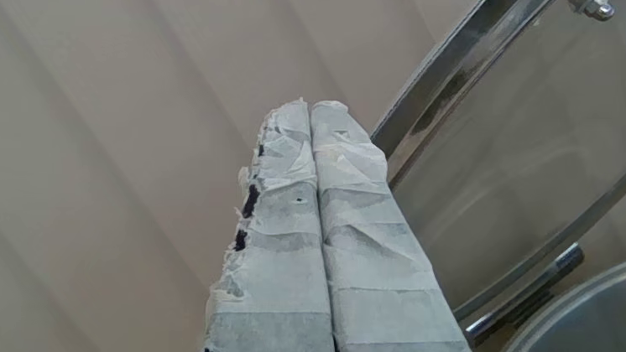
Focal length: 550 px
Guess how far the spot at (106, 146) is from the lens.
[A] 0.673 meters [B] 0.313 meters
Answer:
B
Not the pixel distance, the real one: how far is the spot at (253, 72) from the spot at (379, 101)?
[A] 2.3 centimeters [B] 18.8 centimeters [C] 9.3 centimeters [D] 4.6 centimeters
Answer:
C
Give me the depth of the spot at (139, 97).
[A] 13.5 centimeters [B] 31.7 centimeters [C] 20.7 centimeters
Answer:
B
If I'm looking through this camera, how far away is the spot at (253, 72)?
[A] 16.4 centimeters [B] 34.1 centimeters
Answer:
B
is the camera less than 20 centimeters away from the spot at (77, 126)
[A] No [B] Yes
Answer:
A
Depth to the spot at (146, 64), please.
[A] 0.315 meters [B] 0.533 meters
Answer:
A
